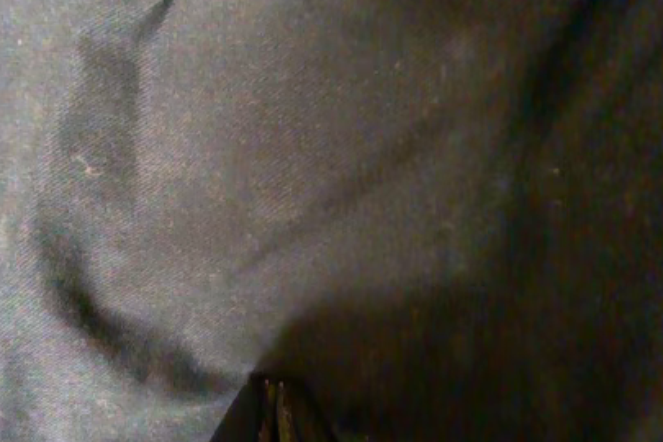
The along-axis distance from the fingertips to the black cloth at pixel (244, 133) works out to 2.5 centimeters.
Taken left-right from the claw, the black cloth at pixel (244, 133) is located 0.5 centimeters to the left.
